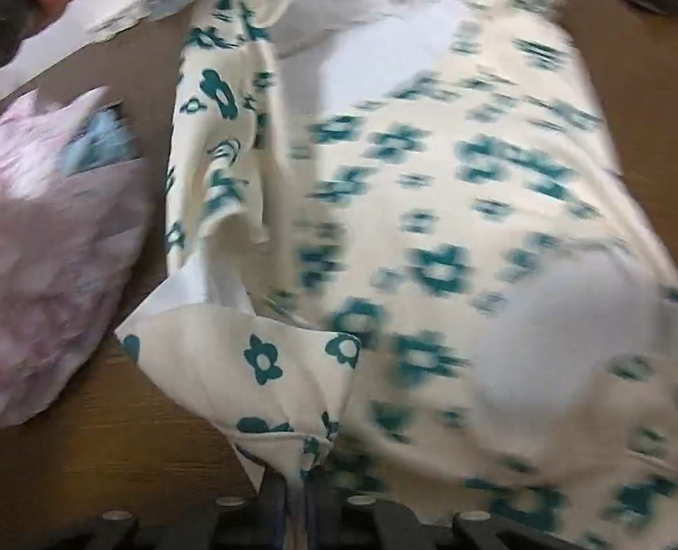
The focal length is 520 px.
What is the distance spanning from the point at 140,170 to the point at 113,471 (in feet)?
0.740

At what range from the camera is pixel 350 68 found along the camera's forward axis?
382 millimetres

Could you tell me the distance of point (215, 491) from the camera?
0.239m

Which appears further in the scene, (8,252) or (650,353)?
(8,252)

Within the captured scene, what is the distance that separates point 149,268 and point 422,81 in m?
0.227

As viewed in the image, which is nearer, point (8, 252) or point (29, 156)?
point (8, 252)

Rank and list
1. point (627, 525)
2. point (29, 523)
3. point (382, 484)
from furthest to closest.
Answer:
point (29, 523) → point (382, 484) → point (627, 525)

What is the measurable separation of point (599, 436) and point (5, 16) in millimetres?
279

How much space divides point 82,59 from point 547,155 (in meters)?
0.708

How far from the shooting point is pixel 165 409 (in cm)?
27.8

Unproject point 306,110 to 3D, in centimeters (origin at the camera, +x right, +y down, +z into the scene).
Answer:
(-2.2, -12.0, 36.8)

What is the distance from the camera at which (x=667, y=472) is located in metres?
0.161

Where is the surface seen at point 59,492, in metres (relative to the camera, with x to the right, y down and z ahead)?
(-0.172, 0.130, 0.271)

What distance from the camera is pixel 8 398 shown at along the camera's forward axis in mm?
294

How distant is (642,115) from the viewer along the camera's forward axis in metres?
0.280

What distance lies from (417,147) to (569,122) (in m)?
0.091

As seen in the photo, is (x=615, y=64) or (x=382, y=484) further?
(x=615, y=64)

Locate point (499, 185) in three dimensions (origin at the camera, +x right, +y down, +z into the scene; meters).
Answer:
(0.084, -0.049, 0.264)

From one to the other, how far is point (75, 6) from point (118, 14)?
7.2 centimetres

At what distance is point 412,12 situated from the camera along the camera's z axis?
1.281 feet

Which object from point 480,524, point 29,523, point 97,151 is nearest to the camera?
point 480,524

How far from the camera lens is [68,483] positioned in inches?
10.69

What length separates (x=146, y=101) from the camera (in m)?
0.502
